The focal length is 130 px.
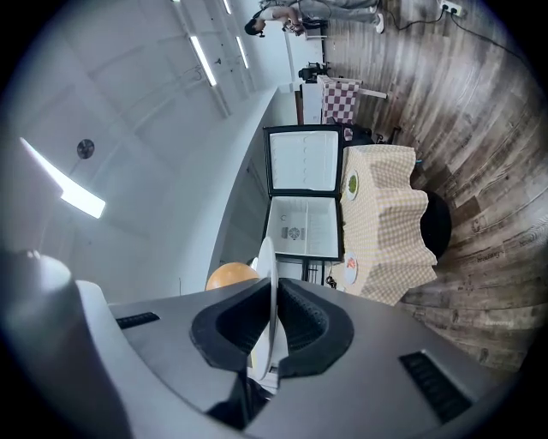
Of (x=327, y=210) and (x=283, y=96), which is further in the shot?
(x=283, y=96)

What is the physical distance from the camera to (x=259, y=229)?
530.9cm

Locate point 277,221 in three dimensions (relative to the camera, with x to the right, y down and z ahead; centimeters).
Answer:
(2.0, 4.2, 98.3)

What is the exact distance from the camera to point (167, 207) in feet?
7.691

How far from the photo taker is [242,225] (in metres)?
4.304

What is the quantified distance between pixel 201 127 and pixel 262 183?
2946 millimetres

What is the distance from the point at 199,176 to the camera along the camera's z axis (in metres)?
2.581

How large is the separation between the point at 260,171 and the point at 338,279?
4899mm

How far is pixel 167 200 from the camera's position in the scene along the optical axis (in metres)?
2.417

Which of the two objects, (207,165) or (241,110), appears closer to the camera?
(207,165)

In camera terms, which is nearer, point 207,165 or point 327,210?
point 327,210

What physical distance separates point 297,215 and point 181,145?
3.311 metres

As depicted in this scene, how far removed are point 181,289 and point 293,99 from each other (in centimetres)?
641.1

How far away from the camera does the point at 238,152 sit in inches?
106.41

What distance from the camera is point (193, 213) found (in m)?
2.131

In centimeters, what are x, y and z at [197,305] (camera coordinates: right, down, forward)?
(-4.1, 4.7, 5.3)

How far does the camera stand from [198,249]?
5.882 feet

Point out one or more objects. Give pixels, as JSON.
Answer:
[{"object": "orange food", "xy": [229, 277]}, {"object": "plate", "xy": [267, 256]}]
